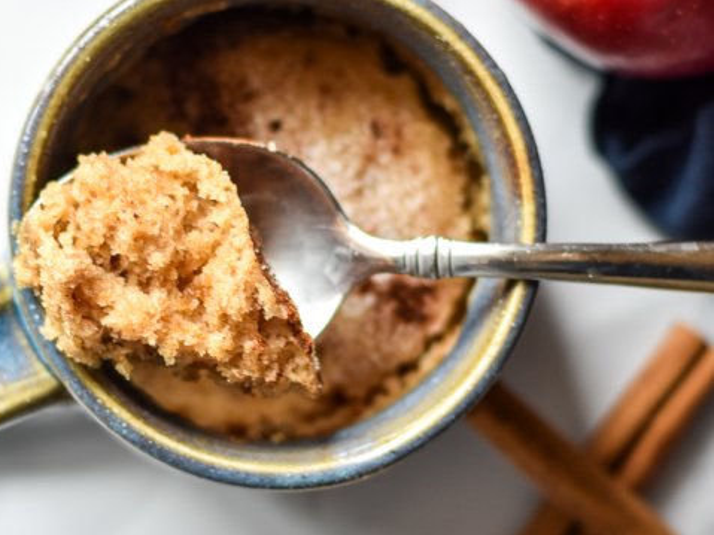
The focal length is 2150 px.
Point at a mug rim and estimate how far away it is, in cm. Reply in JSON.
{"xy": [340, 443], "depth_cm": 36.3}
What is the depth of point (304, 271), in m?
0.360
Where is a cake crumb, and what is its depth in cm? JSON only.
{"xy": [160, 273], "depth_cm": 34.1}
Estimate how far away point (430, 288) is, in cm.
38.0
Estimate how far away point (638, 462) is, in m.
0.405
